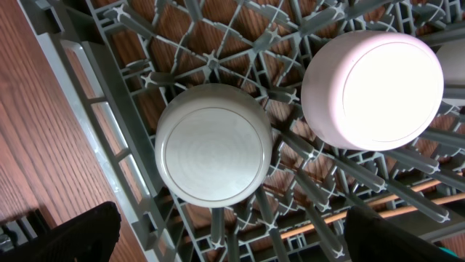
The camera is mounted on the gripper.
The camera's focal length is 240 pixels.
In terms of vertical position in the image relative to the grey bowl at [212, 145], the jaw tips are further down.
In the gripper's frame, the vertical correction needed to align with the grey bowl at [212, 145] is 0.023 metres down.
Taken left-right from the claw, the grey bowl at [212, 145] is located 0.016 metres left.
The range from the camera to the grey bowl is 0.193 metres.
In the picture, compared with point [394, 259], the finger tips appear higher.
